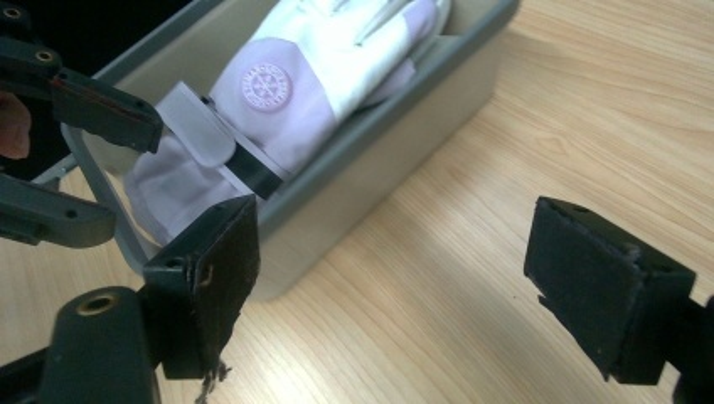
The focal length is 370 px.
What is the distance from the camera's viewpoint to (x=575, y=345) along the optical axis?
0.626ft

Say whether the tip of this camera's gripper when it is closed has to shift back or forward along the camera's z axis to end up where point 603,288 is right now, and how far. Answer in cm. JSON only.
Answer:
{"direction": "back", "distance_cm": 4.1}

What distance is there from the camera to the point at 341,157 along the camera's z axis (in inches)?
6.95

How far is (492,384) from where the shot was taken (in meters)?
0.192

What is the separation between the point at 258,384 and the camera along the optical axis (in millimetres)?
221

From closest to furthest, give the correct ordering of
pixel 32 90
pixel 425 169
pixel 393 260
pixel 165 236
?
pixel 32 90 → pixel 165 236 → pixel 393 260 → pixel 425 169

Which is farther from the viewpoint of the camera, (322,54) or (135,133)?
(322,54)

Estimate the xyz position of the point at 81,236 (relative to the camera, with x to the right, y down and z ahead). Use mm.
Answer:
(-94, 12, 125)

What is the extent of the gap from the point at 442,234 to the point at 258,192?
11.7 centimetres

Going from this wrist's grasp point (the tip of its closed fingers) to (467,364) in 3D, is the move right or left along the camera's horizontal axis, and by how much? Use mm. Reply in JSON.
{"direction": "right", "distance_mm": 52}

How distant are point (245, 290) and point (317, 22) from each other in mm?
195

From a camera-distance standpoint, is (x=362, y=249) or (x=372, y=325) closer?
(x=372, y=325)

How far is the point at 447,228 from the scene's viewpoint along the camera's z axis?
0.237 m

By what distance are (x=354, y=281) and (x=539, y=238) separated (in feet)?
0.514

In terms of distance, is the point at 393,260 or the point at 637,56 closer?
the point at 393,260

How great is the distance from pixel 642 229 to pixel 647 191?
0.086 ft

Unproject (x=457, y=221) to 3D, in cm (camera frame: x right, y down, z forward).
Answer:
(6.5, 1.3, 23.7)

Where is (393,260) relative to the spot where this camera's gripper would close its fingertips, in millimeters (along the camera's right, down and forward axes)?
(15, 31, 123)

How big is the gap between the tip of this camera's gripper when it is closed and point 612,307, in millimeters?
60

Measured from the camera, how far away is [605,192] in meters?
0.223

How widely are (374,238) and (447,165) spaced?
0.072 m

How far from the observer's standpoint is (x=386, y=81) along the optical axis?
0.745 ft

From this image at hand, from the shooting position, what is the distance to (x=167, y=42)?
0.886 feet

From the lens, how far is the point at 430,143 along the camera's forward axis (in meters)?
0.247

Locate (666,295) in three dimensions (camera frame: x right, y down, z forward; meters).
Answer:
(0.053, 0.016, 0.063)

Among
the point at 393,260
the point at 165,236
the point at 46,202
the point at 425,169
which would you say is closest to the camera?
the point at 46,202

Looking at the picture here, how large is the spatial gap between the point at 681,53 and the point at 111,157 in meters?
0.406
